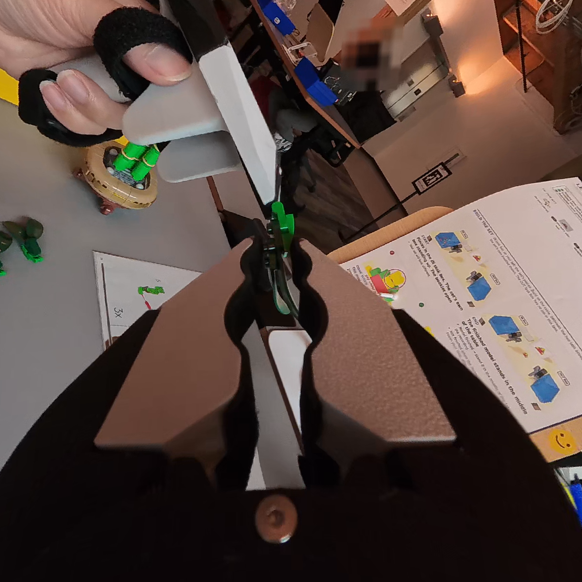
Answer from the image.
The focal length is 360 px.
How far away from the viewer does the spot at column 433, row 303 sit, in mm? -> 489 mm
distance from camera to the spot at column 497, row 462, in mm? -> 63 mm
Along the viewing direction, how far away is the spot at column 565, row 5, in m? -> 3.593 m
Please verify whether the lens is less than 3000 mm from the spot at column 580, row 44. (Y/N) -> N
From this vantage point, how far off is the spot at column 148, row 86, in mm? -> 152 mm
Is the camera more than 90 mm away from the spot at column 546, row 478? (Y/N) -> N
